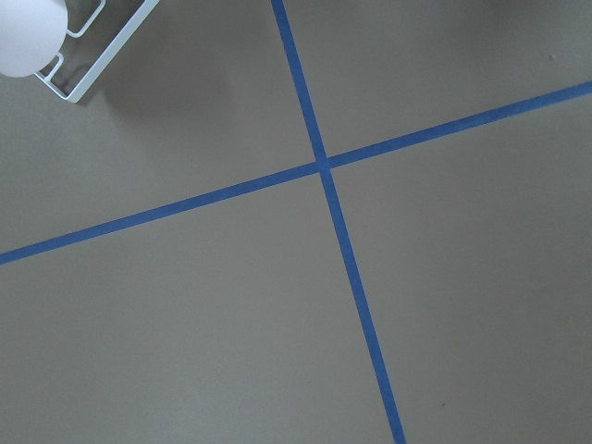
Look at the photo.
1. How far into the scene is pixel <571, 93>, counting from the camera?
0.351 m
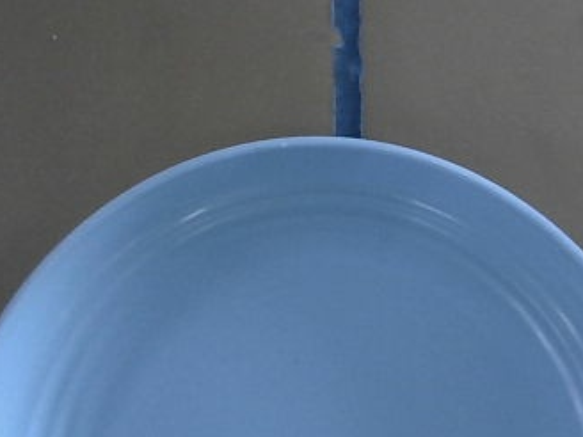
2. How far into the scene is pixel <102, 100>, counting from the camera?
0.273 m
